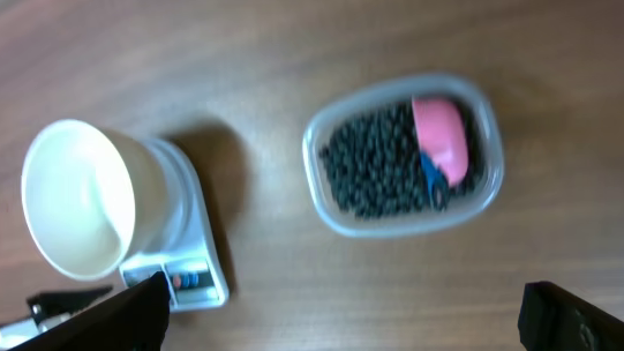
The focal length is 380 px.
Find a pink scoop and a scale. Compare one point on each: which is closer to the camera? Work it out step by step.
Pink scoop: at (440, 131), depth ~ 27.7 cm
Scale: at (181, 254), depth ~ 44.7 cm
Compare the depths: 27.7 < 44.7
Closer to the camera: pink scoop
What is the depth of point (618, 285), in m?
0.323
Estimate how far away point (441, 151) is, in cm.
27.6
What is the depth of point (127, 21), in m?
0.479
